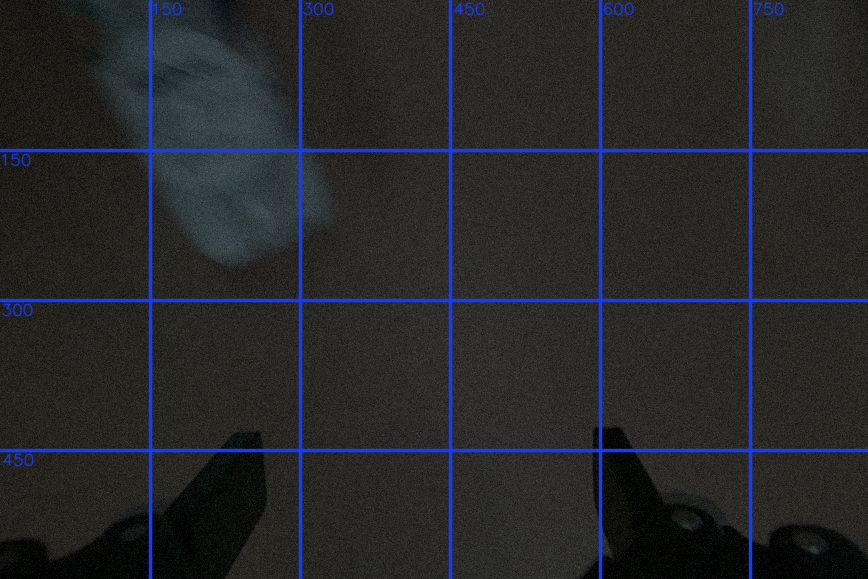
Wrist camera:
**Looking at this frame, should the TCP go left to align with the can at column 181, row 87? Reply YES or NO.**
YES

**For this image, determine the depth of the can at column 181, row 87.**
around 26 cm

